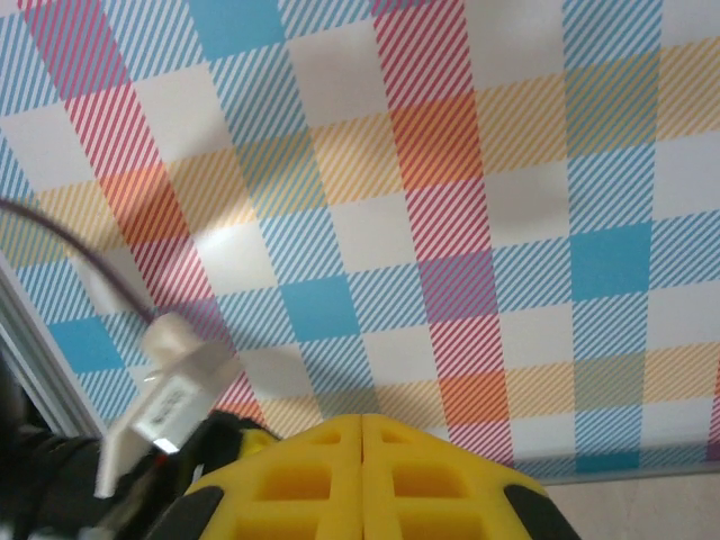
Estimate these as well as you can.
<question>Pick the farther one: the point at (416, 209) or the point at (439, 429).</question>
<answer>The point at (439, 429)</answer>
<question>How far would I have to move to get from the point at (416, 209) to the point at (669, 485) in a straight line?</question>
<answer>Roughly 47.7 centimeters</answer>
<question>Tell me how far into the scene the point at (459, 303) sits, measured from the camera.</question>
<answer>Roughly 54.6 centimeters</answer>
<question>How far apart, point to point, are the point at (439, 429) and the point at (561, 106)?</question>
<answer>Roughly 44.6 centimeters</answer>
